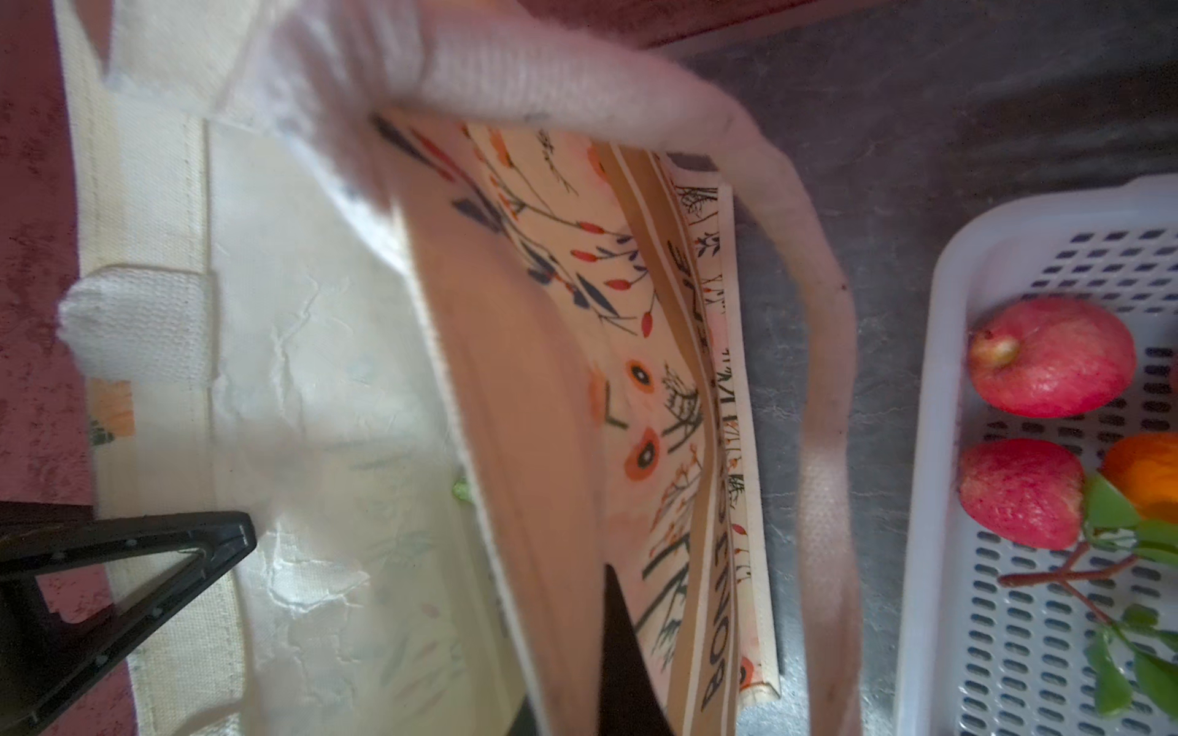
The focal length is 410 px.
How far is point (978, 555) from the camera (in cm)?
25.8
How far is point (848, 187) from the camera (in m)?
0.317
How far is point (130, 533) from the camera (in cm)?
14.0
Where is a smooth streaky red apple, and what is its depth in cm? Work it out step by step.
Position in the image: (1053, 354)
Edge pixels: (1048, 298), (1054, 417)
Apparent size = sqrt((1054 - 1048)^2 + (417 - 298)^2) = 119 px
True size ≈ 5.8 cm
Depth = focal length * true size / apparent size = 410 * 5.8 / 119 = 20.0 cm
